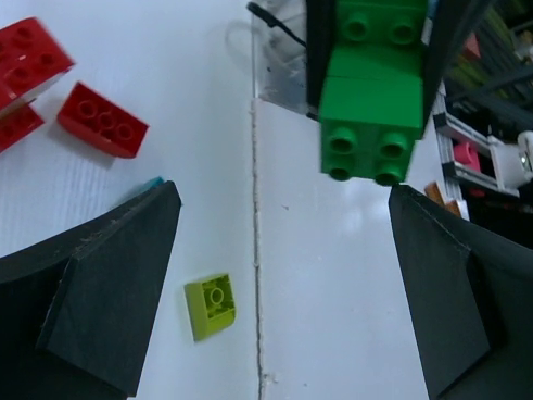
Against the green brick at pixel [370, 119], is the green lego at pixel [208, 296] farther from or nearer to the camera? Reply farther or closer.

farther

which way does the green lego at pixel [208, 296] need to move to get to the green brick at pixel [370, 119]? left or right?

right

The green brick at pixel [370, 119] is the goal: which vertical direction on screen gets the green lego at pixel [208, 296] there?

up

